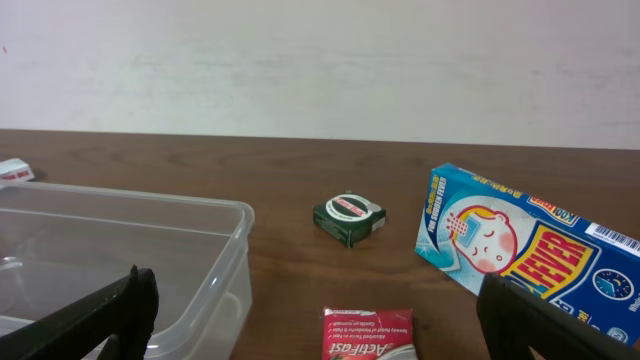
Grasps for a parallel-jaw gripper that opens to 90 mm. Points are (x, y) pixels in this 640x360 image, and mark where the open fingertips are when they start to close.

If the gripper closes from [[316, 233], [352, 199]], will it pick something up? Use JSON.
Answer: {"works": true}

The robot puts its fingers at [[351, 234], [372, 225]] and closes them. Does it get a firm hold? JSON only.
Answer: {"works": false, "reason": "too_narrow"}

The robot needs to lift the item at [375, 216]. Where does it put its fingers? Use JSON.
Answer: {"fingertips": [[330, 243], [390, 217]]}

